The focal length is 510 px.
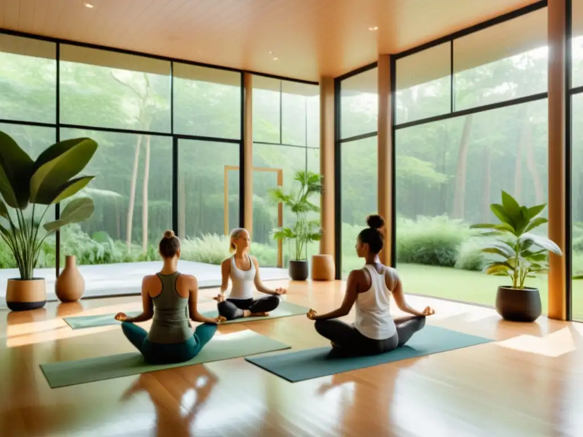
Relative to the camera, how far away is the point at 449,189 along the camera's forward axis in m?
6.69

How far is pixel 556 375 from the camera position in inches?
126

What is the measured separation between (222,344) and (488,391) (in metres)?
1.91

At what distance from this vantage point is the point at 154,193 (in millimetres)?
7043

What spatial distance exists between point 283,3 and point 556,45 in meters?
2.76

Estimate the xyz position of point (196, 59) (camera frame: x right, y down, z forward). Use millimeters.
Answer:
(-1362, -2286, 7395)

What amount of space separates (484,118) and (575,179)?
142cm

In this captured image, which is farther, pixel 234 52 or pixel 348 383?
pixel 234 52

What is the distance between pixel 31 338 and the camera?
4.23 m

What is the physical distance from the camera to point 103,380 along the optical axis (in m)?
3.05

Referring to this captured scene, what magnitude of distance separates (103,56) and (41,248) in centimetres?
263

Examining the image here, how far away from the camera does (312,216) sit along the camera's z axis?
872 cm

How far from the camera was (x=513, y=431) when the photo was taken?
7.61 ft

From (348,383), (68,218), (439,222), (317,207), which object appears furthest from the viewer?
(317,207)

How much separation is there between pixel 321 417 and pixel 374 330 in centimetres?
109

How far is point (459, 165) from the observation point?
657 cm

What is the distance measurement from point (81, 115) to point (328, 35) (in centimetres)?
330

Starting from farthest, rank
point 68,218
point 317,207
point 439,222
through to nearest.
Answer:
point 317,207 > point 439,222 > point 68,218

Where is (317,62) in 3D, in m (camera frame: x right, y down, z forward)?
(0.38, -2.29, 7.58)

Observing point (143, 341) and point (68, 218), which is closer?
point (143, 341)

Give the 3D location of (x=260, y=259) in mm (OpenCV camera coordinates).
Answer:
(-499, 664, 8281)

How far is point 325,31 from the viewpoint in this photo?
6.22m
